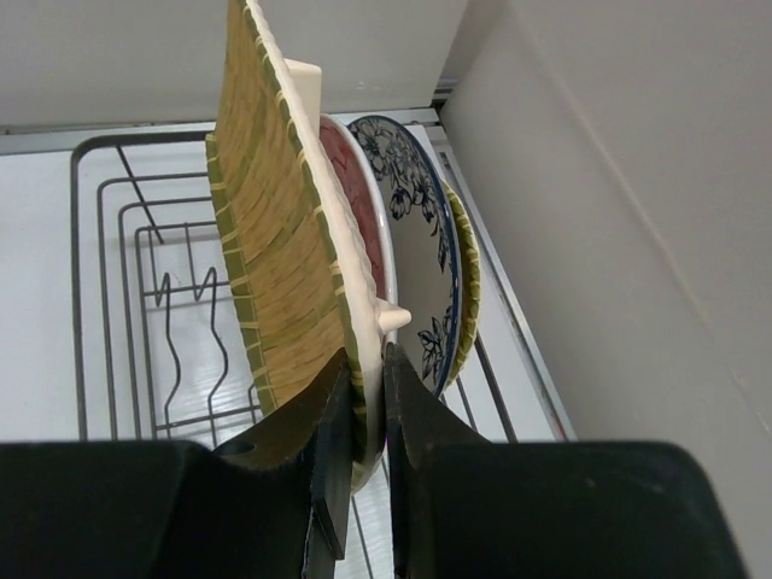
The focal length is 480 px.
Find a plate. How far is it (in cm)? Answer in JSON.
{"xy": [425, 238], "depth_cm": 28.6}
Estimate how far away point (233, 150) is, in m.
0.259
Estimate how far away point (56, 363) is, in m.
0.365
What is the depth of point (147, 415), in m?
0.367
